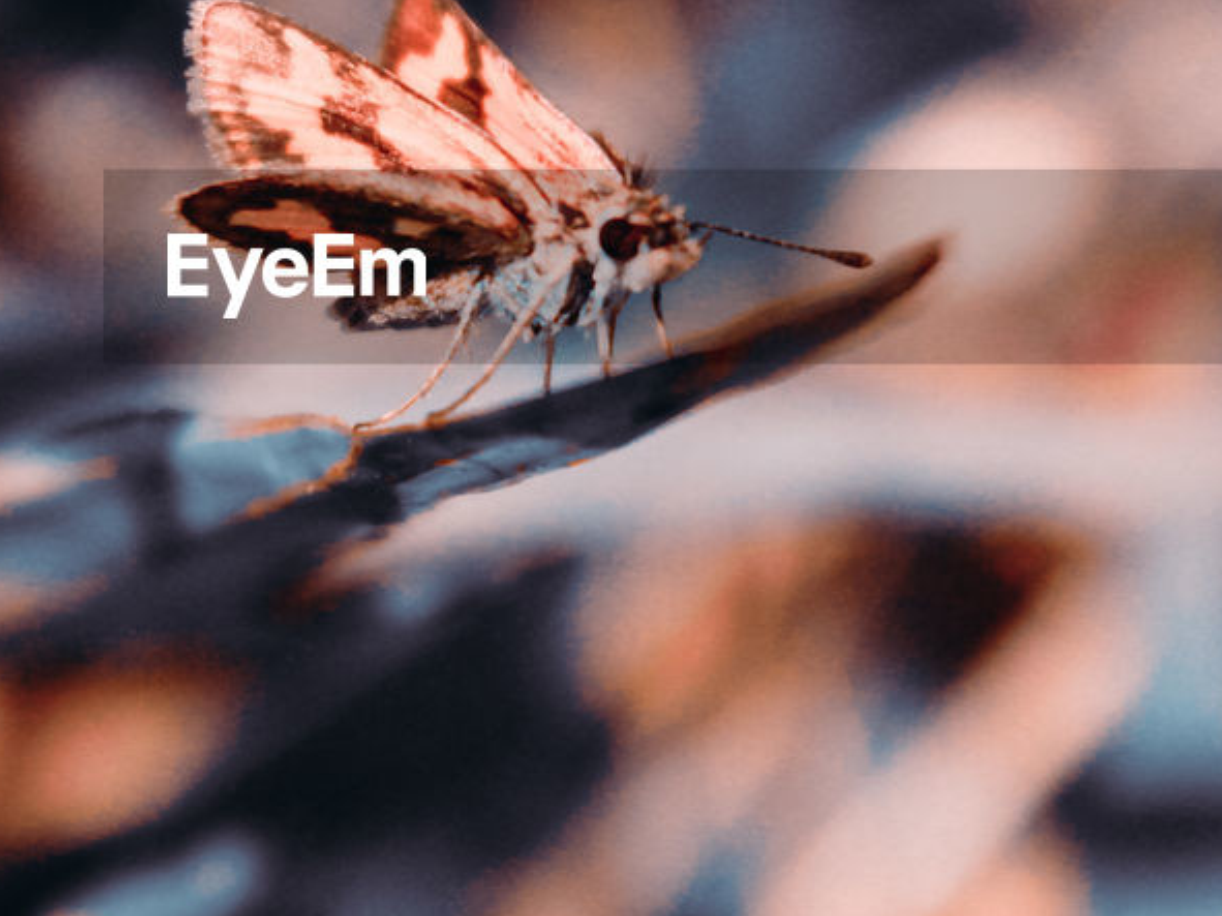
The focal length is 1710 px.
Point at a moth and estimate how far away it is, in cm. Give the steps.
Position in the image: (433, 178)
Opposite edges: (189, 69), (867, 263)
Apparent span = √((867 - 189)² + (263 - 69)²) = 705 px
Actual span ≈ 1.9 cm
Depth = focal length × actual span / apparent span = 1710 × 1.9 / 705 = 4.6 cm
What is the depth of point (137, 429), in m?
0.051
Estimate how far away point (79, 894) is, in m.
0.051
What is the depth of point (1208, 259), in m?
0.052
